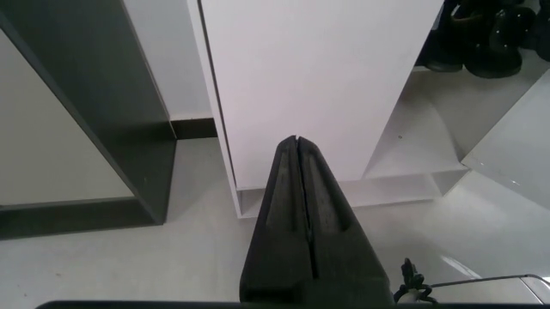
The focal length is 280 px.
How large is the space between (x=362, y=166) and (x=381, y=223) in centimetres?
22.4

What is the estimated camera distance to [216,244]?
656mm

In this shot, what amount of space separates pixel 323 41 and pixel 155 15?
0.414 meters

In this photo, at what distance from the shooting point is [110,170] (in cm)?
47.5

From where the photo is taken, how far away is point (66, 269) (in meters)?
0.610

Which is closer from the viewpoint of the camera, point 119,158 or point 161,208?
point 119,158

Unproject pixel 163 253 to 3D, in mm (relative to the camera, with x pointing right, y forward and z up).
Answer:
(-254, 638, -214)

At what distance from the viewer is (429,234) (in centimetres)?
68.8

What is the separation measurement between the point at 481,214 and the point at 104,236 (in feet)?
3.130

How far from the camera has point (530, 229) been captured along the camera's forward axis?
2.301 ft

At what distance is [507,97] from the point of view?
0.491m

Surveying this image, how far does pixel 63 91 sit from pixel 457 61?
1.807 ft

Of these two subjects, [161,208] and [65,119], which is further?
[161,208]

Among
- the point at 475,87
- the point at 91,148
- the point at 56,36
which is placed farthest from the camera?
the point at 475,87

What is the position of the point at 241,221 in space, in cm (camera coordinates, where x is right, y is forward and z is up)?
(-7.9, 69.2, -15.0)

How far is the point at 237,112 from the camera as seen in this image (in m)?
0.409

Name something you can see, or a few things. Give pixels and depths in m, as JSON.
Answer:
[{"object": "smooth door", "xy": [309, 77], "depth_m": 0.376}]

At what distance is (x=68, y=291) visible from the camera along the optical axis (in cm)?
58.5
